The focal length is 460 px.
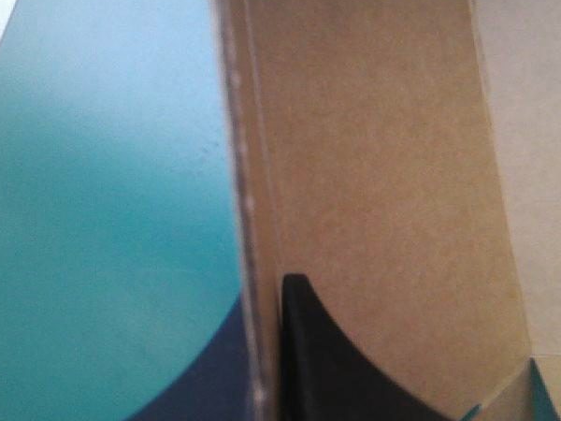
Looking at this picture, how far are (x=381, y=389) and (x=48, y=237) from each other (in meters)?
0.453

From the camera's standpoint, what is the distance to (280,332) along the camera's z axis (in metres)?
0.112

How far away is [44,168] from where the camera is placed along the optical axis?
1.504 feet

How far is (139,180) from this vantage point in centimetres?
41.7

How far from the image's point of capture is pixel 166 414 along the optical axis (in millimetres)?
64

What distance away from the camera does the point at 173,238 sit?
0.403m

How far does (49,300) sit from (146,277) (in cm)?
11.3

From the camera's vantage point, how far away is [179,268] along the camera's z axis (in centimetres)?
40.0

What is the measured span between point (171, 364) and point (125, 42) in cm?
29.6

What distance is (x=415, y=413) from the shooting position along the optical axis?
64 millimetres

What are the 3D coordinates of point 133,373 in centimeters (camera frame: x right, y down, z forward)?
(-12.9, 14.3, 41.4)

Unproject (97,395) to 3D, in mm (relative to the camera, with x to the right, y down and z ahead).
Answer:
(-165, 166, 427)

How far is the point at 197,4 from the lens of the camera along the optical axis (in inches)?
15.84

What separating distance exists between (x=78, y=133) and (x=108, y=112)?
0.132 feet

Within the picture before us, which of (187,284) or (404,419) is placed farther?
(187,284)

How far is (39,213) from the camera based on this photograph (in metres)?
0.458

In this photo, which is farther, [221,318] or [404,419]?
[221,318]

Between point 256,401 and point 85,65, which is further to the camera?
point 85,65

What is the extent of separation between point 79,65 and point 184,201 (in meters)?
0.183

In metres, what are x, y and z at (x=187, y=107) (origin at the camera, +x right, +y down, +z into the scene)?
(-0.082, -0.091, 0.401)

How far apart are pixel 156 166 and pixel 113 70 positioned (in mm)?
108
